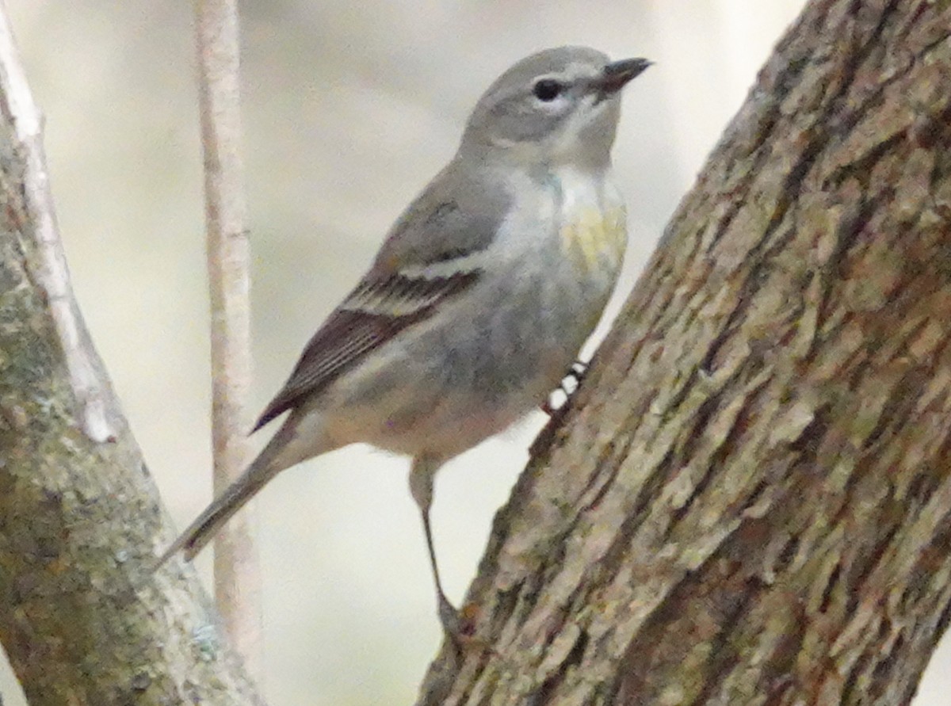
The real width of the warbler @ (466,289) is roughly 4.1 centimeters.
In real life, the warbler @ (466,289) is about 12.5 centimeters long.
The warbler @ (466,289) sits 31.4 centimeters from the camera.
